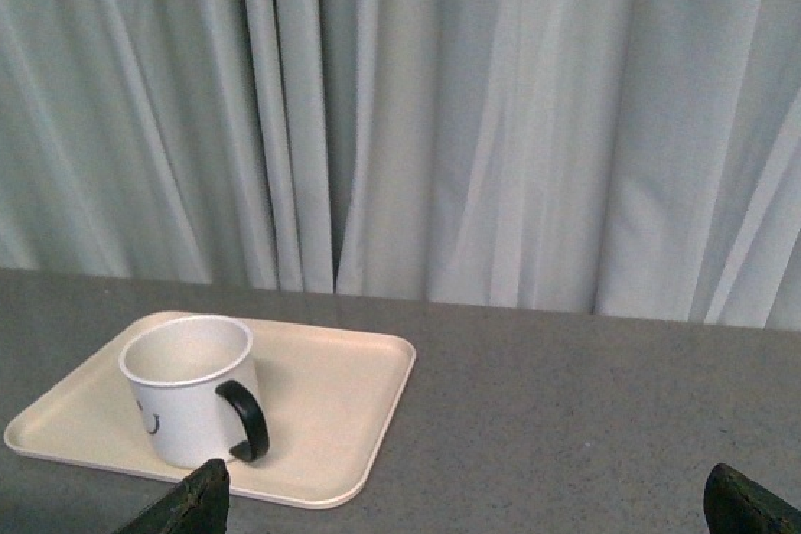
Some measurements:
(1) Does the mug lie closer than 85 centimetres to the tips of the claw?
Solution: Yep.
